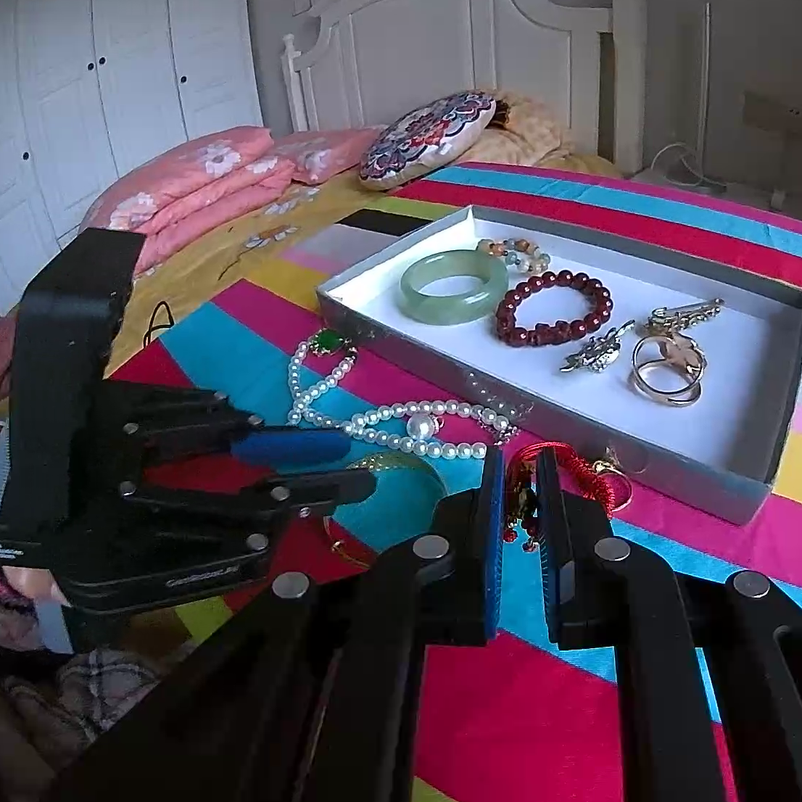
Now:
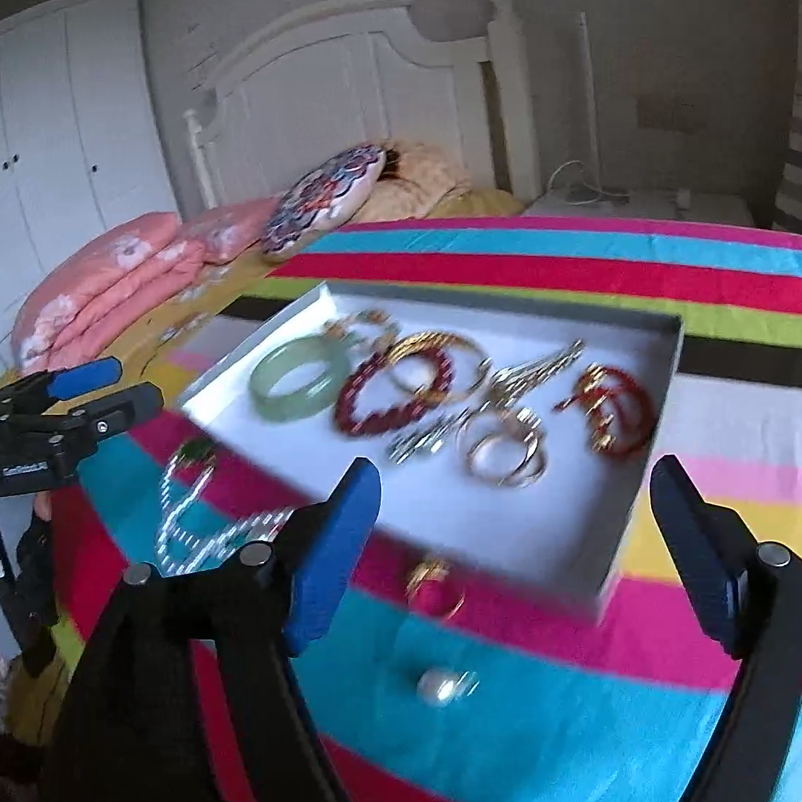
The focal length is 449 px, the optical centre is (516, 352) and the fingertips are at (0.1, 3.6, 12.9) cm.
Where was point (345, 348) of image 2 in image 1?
[503, 266]
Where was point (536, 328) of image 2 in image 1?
[682, 281]
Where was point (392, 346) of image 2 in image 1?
[546, 273]
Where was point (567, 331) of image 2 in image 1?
[709, 289]
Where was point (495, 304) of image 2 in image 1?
[642, 254]
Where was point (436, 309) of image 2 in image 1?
[585, 249]
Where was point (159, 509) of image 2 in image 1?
[288, 390]
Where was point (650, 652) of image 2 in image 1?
[783, 556]
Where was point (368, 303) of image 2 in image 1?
[516, 233]
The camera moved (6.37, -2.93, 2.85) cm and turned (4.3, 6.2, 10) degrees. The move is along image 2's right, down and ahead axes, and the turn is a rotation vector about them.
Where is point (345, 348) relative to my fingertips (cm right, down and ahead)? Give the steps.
Match in image 1: (503, 266)
Lens distortion: too large to triangulate
Estimated depth ~ 28.3 cm
Right of the camera ~ -11.4 cm
Down from the camera ~ -0.3 cm
Offset = (right, down, depth) - fingertips = (-11.4, -0.3, 28.3) - (0.1, 3.6, 12.9) = (-11.5, -3.9, 15.4) cm
Between the fingers? no
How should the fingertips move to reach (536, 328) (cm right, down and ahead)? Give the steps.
Match in image 1: (682, 281)
Lens distortion: too large to triangulate
Estimated depth ~ 28.7 cm
Right of the camera = (x - centre x) * depth / focal length = (536 - 516) * 28.7 / 449 = 1.3 cm
Down from the camera = (y - centre y) * depth / focal length = (328 - 352) * 28.7 / 449 = -1.5 cm
Offset = (right, down, depth) - fingertips = (1.3, -1.5, 28.7) - (0.1, 3.6, 12.9) = (1.2, -5.1, 15.8) cm
Between the fingers? no
